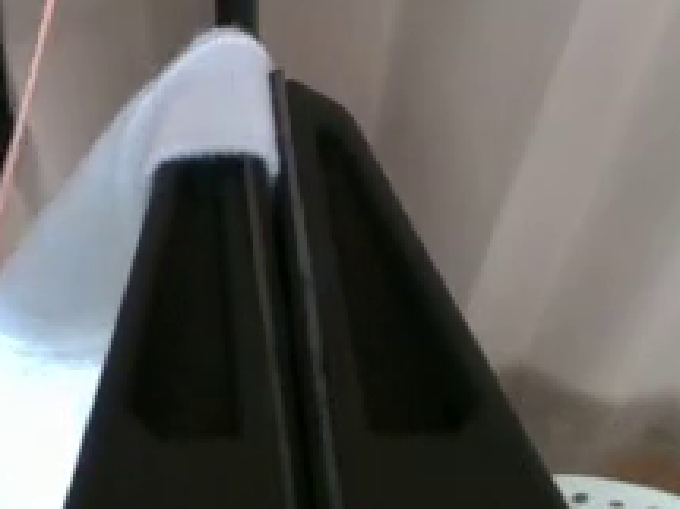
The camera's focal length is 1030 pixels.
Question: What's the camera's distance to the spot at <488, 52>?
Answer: Around 83 centimetres.

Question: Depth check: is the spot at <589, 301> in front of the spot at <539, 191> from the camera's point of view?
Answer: No.

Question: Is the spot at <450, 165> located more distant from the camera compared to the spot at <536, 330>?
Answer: No.

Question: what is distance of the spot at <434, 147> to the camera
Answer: Around 95 centimetres.

